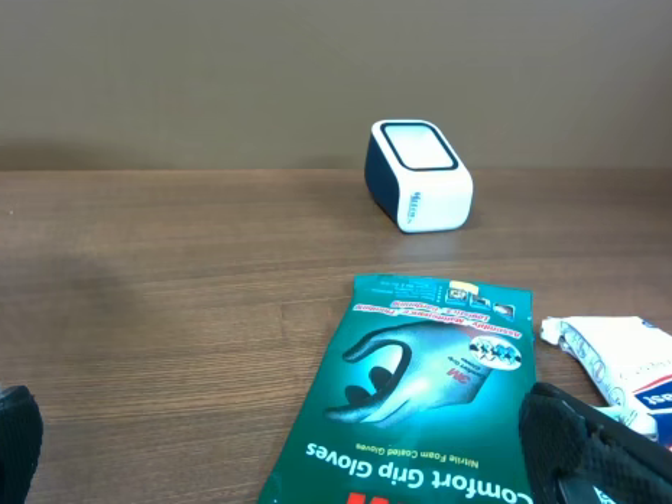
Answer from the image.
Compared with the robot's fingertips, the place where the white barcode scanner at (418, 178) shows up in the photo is higher.
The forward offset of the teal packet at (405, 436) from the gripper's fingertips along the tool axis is 12 cm.
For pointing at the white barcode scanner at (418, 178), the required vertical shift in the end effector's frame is down.
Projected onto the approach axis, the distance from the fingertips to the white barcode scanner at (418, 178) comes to 40 cm.
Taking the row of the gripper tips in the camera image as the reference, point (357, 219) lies above it.
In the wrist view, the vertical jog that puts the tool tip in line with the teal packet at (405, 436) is 14 cm down.
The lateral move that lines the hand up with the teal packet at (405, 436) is 7 cm right.
